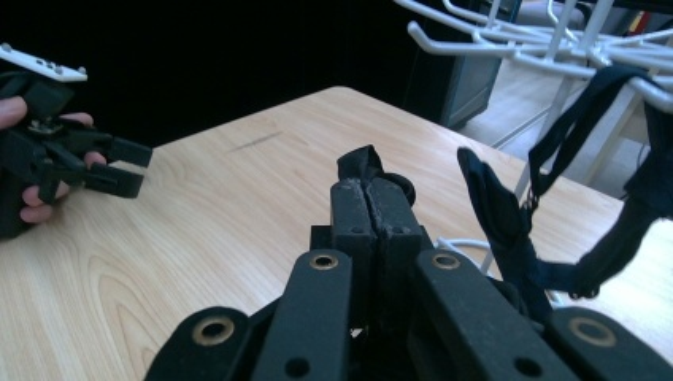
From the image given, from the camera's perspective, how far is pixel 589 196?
40.8 centimetres

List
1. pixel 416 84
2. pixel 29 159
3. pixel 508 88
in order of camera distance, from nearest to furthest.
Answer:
pixel 29 159, pixel 416 84, pixel 508 88

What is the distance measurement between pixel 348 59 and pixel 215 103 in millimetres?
587

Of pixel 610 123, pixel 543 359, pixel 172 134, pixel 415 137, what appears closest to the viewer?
pixel 543 359

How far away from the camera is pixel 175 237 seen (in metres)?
0.33

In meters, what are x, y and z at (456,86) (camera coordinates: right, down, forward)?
(0.525, -0.451, 1.498)

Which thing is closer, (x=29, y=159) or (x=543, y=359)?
(x=543, y=359)

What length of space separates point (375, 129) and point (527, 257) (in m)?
0.37

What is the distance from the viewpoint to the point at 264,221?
35.2cm

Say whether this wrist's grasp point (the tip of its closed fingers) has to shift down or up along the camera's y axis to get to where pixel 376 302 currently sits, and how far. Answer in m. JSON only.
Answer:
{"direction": "down", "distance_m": 0.021}

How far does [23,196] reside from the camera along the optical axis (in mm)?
303

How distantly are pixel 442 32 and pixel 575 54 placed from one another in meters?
1.27

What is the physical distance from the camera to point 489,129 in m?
1.88

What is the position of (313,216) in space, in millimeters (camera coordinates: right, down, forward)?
(-23, 28, 360)

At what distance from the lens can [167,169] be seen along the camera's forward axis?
41.6 cm

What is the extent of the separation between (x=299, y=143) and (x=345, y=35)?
104.7 cm

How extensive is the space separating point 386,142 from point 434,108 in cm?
110.9

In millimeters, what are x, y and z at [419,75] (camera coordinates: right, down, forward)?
(332, -453, 1360)

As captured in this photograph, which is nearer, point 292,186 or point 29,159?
point 29,159

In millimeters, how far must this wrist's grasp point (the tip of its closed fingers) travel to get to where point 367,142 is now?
379

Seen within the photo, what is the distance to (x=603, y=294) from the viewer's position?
0.970 feet

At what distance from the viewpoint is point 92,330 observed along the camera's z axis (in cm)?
25.3

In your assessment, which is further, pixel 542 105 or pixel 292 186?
pixel 542 105

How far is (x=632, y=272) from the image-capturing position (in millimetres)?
317

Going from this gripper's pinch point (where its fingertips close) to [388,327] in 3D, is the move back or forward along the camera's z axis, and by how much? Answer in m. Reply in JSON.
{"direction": "back", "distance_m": 0.029}

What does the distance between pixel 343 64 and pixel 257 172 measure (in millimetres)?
1133

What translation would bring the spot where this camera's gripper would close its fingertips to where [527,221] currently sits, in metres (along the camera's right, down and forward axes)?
(0.078, 0.008, 0.042)
